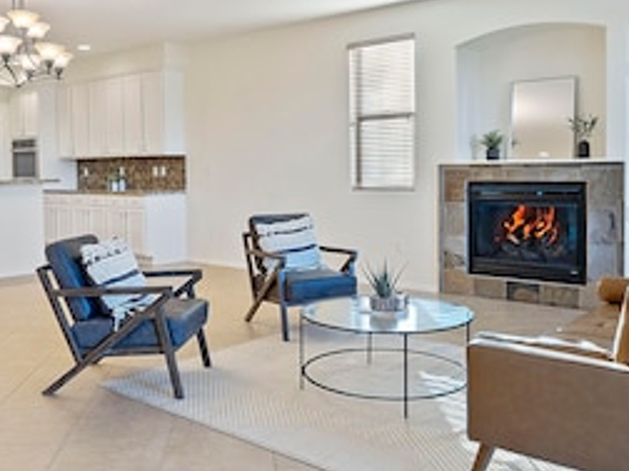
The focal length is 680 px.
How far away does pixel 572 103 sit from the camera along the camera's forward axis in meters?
5.92

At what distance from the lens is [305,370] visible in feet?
13.2

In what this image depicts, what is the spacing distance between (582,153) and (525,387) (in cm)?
388

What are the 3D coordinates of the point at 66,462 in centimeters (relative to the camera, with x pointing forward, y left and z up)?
(281, 105, -94)

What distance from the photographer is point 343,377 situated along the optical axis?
12.8ft

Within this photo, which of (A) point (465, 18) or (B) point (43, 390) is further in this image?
(A) point (465, 18)

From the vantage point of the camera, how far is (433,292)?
6451 mm

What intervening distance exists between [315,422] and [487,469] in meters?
0.82

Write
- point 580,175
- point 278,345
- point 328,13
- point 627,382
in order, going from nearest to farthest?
point 627,382, point 278,345, point 580,175, point 328,13

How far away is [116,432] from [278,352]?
56.6 inches

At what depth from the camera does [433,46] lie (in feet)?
20.7

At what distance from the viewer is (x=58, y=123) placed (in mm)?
9614

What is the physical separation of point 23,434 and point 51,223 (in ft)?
23.1

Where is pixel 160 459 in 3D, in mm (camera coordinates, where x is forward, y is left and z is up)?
(2845, 653, -936)

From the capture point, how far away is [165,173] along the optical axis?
8875mm

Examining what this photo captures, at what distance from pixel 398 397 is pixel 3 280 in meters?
5.25

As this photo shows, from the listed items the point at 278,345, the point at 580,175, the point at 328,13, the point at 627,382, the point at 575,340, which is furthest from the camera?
the point at 328,13

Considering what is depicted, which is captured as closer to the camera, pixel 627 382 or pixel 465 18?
pixel 627 382

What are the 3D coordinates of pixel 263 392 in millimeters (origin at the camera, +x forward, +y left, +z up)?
(3636, 287, -830)

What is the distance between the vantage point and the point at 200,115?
8.29 metres

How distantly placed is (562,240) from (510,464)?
333cm

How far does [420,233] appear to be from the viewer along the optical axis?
21.6 ft

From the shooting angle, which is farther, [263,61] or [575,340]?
[263,61]
